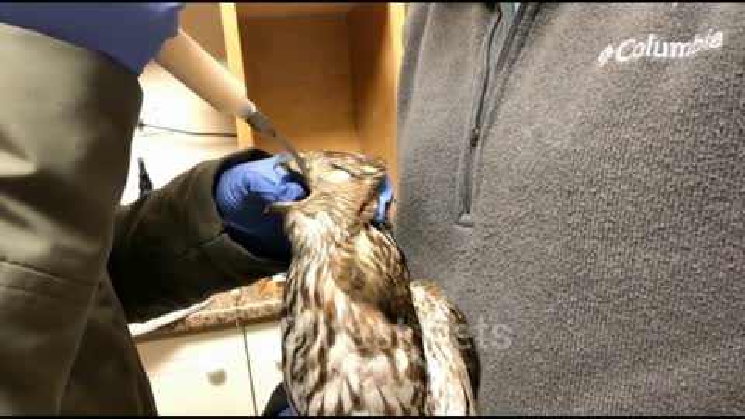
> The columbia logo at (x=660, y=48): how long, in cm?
7.3
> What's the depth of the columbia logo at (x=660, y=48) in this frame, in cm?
58.7
